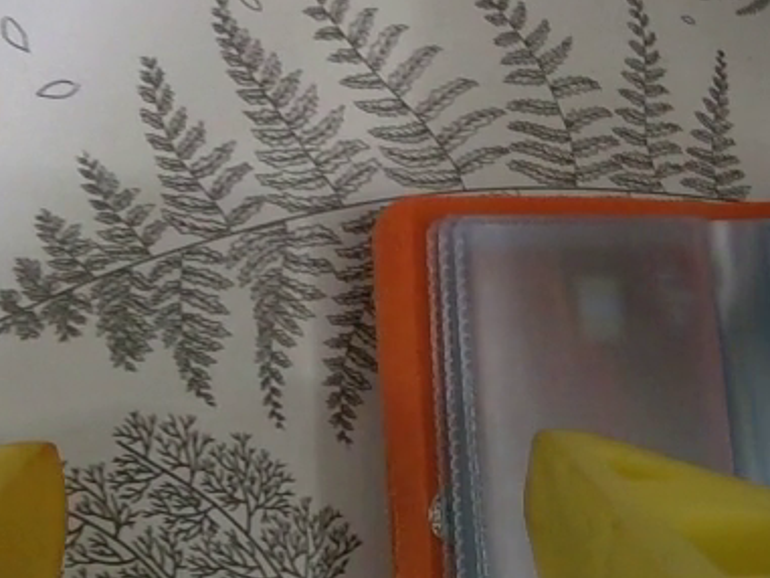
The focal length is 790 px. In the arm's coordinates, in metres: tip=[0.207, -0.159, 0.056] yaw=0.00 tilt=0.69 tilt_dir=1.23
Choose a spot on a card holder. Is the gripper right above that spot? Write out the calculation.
Card holder: pixel (407, 368)
Where the gripper would land: (229, 434)
Gap right in the image ≈ 0.025 m
Gap up in the image ≈ 0.011 m
Image right, in the arm's axes = (cos(yaw), sin(yaw)) = (cos(0.00), sin(0.00)) = (1.000, 0.000)
Image up, in the arm's axes = (-sin(yaw), cos(yaw)) = (0.000, 1.000)
Move = gap right × image right + gap up × image up = 0.025 × (1.000, 0.000) + 0.011 × (0.000, 1.000) = (0.025, 0.011) m
Goal = tip + move = (0.207, -0.159) + (0.025, 0.011) = (0.232, -0.148) m
Distance to move = √(0.025² + 0.011²) = 0.027 m
Lined up (within 0.02 m)? 0.027 ≥ 0.02, so no
